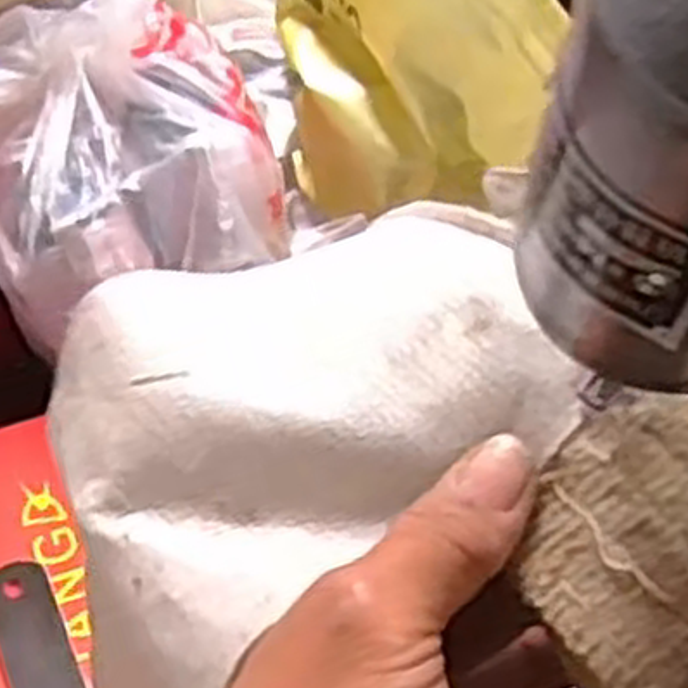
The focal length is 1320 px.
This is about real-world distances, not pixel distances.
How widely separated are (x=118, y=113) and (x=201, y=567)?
1.233ft

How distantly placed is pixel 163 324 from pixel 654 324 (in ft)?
0.492

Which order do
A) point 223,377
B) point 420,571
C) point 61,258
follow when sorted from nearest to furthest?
point 420,571, point 223,377, point 61,258

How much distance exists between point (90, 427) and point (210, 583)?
0.062 m

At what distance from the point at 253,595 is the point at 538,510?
0.228 feet

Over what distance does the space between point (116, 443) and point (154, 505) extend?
0.062 ft

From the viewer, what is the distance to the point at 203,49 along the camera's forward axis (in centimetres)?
66.6

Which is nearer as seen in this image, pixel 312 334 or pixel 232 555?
pixel 232 555

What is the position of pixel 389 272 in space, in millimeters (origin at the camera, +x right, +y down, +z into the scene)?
(12, -19, 346)

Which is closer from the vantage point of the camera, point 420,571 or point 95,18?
point 420,571

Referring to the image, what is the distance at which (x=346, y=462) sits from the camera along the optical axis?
1.054 feet

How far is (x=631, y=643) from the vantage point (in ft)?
0.972

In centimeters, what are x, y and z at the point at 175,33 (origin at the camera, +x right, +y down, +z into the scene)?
(-8.5, -15.6, 65.5)

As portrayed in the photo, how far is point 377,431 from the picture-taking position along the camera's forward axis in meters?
0.321

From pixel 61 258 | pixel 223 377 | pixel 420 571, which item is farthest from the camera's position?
pixel 61 258

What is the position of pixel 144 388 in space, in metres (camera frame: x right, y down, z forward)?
(-0.051, 0.011, 0.335)

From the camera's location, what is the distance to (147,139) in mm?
628

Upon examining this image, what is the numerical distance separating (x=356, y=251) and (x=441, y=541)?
0.310 ft

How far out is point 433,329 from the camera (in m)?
0.334

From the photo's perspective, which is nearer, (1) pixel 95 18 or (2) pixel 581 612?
(2) pixel 581 612

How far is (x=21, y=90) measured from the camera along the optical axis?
0.643m

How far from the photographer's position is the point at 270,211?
67.0cm

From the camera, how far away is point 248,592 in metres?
0.297
